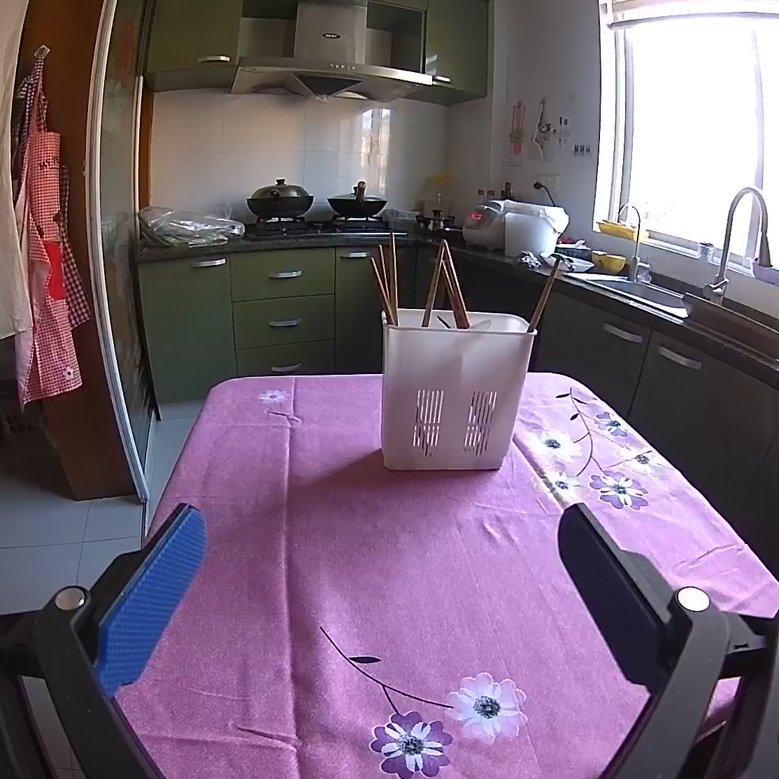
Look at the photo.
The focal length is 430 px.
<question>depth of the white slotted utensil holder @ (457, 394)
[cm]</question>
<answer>41.0 cm</answer>
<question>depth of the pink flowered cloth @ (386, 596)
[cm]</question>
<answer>30.2 cm</answer>
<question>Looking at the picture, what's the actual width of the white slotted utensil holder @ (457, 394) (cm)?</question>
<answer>13.7 cm</answer>
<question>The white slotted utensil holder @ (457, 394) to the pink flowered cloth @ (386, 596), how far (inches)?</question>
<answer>7.9 in</answer>
